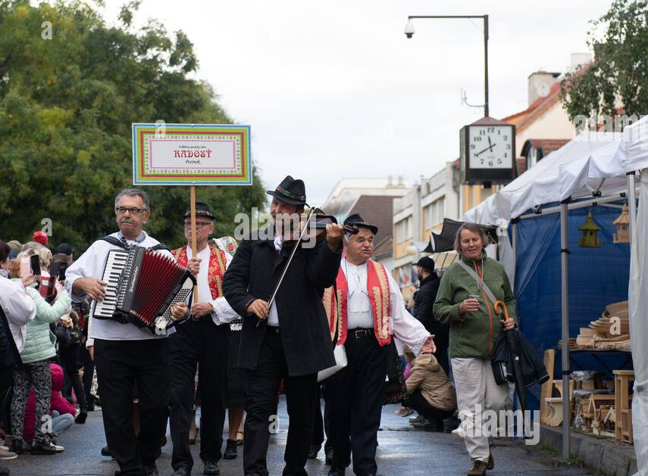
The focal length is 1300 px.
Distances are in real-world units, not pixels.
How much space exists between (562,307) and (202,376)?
342cm

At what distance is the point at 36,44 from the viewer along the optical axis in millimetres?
36773

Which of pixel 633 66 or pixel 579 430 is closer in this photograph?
pixel 579 430

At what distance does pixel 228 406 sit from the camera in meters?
11.2

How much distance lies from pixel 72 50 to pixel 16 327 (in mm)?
28628

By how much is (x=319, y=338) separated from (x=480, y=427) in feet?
7.51

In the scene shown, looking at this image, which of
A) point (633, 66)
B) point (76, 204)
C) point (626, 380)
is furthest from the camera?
point (76, 204)

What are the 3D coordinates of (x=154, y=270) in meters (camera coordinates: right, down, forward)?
(-1.18, 0.23, 9.08)

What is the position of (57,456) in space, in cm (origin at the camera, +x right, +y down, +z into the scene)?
(-249, 205, 1207)

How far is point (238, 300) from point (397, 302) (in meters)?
2.45

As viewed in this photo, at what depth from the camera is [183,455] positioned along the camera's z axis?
398 inches

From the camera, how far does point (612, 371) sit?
12.6 metres

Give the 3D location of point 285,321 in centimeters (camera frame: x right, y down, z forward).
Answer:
(-25, 55, 853)

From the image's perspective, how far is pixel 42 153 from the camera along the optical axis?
3308 centimetres

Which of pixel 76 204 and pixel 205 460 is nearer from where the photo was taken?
pixel 205 460

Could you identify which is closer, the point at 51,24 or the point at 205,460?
the point at 205,460

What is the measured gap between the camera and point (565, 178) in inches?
450

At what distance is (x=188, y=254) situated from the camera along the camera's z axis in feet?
38.1

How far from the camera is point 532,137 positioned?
59.8 metres

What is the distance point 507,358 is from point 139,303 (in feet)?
10.2

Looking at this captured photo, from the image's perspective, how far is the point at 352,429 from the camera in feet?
32.8

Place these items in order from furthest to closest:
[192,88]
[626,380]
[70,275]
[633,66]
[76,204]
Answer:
[192,88] → [76,204] → [633,66] → [626,380] → [70,275]

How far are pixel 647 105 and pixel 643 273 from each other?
17004 millimetres
